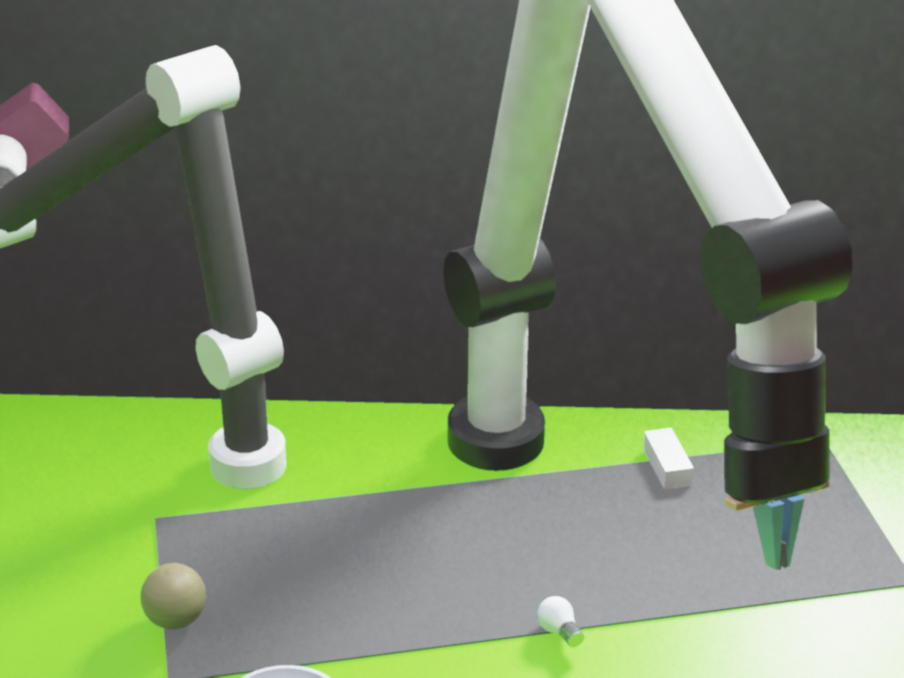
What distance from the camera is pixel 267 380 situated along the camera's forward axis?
213.4cm

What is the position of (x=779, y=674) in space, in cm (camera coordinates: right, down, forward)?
(27.8, 28.4, 147.5)

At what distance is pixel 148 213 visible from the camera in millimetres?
2014

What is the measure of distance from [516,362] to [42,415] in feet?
1.643

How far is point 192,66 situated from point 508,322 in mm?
380

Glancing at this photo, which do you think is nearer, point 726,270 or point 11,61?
point 726,270

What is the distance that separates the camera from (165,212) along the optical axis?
2012 millimetres

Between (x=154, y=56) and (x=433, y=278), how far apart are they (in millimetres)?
411

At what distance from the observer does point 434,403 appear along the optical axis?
2142 mm

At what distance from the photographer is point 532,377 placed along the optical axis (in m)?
2.117

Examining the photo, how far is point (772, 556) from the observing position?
132.5 centimetres

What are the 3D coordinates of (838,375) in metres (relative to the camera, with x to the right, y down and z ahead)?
(0.466, 0.044, 2.100)

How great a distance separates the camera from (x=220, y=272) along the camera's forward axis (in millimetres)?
1584

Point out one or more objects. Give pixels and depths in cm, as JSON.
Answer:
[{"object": "bulb", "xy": [560, 621], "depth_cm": 149.2}, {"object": "ball", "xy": [172, 596], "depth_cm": 148.2}]

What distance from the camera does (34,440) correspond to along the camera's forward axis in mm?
1756

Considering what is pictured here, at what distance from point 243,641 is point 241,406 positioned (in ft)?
0.808

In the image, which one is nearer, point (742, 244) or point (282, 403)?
point (742, 244)

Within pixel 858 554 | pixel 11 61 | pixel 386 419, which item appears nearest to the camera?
pixel 858 554
